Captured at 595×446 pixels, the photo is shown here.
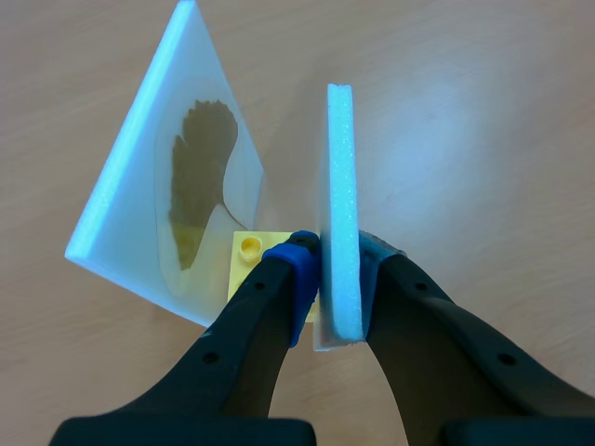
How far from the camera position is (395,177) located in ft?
0.63

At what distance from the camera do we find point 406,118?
0.670ft

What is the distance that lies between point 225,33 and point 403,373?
239mm

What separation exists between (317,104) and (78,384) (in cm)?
19.3

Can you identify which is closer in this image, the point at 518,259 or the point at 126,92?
the point at 518,259

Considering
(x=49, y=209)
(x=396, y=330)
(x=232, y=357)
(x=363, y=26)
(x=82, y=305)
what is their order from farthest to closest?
(x=363, y=26), (x=49, y=209), (x=82, y=305), (x=396, y=330), (x=232, y=357)

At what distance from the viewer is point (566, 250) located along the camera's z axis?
0.17 metres

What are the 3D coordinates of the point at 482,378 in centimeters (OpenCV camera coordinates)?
(3.2, 2.6, 6.4)

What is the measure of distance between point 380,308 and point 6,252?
0.21 metres

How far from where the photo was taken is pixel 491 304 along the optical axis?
6.45 inches

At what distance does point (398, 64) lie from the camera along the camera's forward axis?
218 mm

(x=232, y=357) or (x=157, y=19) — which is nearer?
(x=232, y=357)

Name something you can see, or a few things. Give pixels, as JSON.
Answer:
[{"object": "white card", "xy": [342, 166]}, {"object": "brown-leaf card", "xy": [176, 185]}, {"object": "yellow brick", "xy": [248, 249]}]

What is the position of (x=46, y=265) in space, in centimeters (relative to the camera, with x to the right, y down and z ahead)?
(-13.9, 1.9, 19.8)

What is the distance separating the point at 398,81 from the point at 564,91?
0.295 ft

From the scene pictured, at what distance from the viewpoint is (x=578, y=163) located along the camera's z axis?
0.18 meters

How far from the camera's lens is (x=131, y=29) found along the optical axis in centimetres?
25.6

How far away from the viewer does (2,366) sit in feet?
0.59
